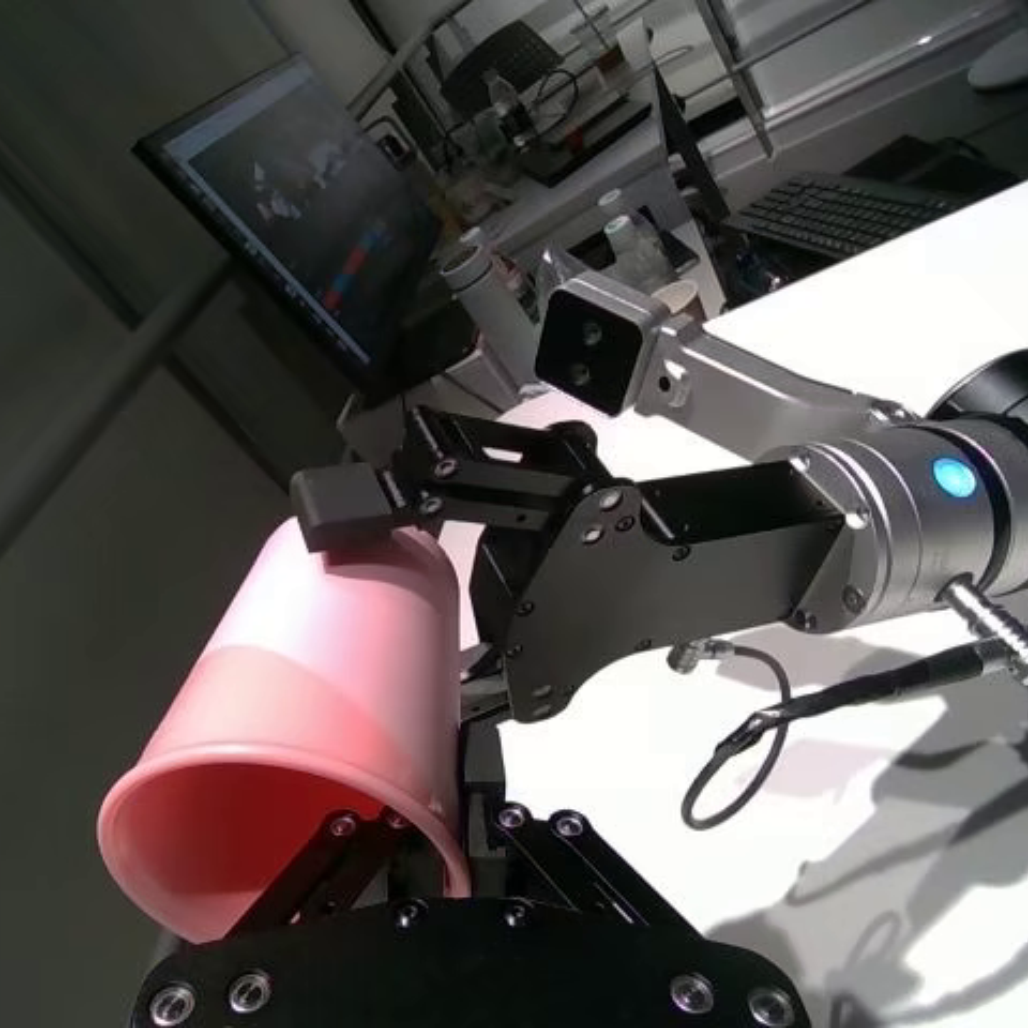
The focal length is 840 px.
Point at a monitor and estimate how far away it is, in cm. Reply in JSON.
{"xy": [279, 172], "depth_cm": 111.5}
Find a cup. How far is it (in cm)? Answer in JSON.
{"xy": [313, 707], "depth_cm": 13.8}
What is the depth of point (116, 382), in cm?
94.3
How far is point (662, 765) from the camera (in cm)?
40.7
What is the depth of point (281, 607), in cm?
16.5
